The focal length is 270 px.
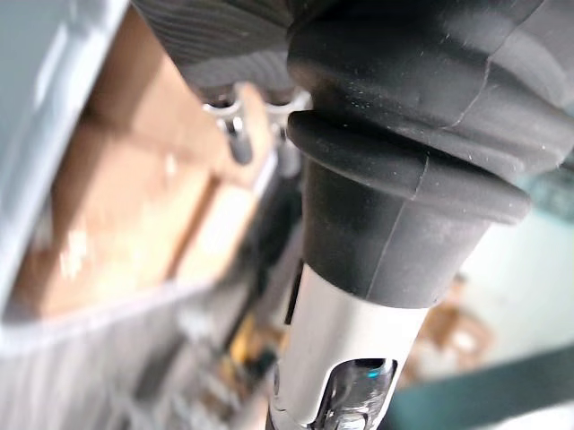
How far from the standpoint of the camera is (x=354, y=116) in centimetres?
6.2

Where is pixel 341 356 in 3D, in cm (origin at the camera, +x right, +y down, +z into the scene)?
(1.5, 4.2, 8.6)

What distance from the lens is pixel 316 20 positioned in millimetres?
64

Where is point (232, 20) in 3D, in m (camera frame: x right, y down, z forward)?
(-0.018, -0.058, 0.078)

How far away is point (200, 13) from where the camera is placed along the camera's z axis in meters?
0.08

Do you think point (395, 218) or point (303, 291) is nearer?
point (395, 218)

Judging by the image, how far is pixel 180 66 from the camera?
102 millimetres

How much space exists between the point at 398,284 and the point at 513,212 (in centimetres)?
3.2

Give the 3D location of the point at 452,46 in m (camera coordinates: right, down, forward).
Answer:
(0.029, -0.033, 0.051)

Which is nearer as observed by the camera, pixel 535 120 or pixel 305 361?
pixel 535 120

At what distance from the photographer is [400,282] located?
0.245 ft

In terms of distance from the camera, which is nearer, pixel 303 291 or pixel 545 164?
pixel 545 164

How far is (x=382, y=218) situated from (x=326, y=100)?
31 millimetres

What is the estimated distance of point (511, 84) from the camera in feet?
0.18

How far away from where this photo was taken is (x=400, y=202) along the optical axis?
6.4 cm

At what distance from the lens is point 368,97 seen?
58 mm

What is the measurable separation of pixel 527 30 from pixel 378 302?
68 millimetres

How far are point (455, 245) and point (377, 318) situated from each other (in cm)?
3.0

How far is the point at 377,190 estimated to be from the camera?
6.4 cm

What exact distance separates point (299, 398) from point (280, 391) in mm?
17
